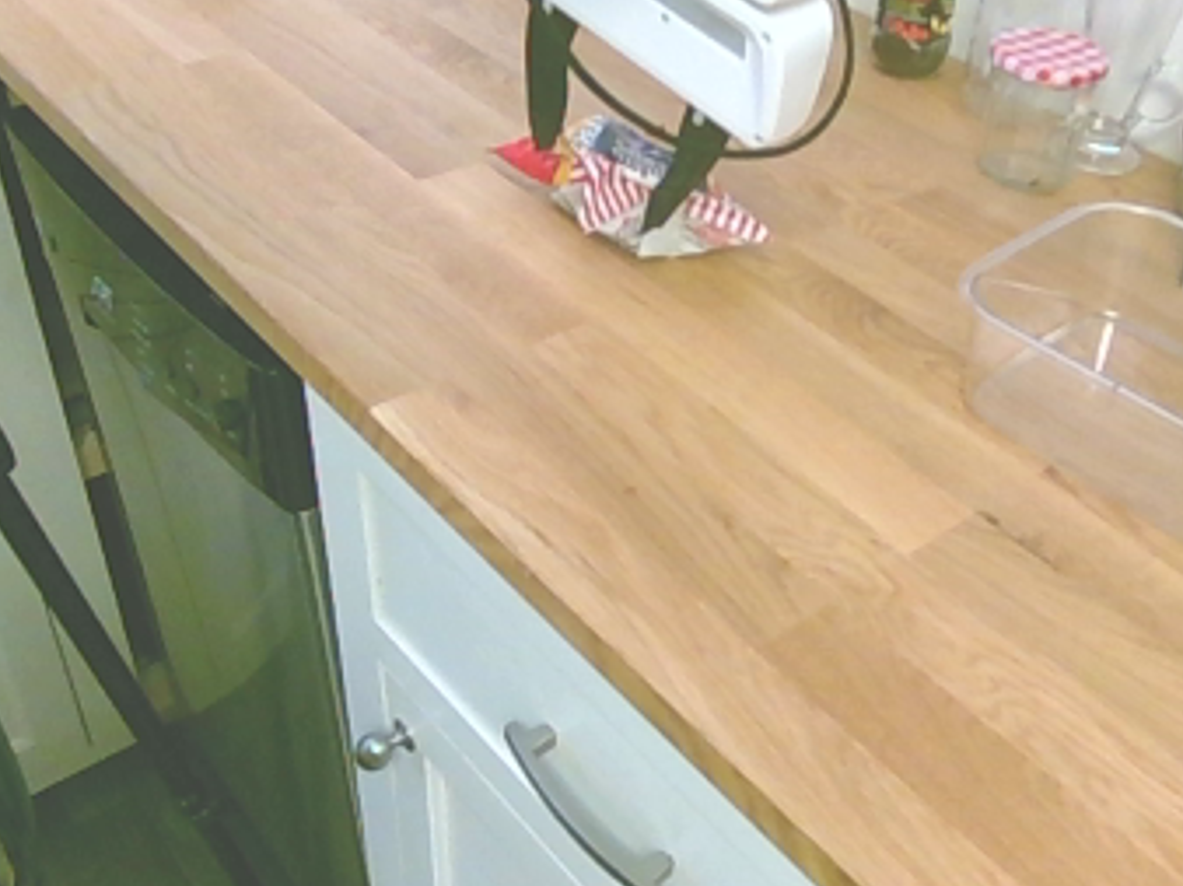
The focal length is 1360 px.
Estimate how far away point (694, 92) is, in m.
0.683
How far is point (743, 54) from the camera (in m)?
0.658
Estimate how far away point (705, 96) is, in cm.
68.0
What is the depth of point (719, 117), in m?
0.681
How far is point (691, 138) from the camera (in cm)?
70.8
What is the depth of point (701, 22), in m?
0.665
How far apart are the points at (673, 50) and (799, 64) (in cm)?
7.0
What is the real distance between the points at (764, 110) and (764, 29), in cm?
4.1
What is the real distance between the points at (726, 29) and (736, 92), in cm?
3.0
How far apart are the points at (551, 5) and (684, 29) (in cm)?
9.7
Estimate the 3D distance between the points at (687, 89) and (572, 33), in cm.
9.3
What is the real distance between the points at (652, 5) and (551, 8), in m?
0.079
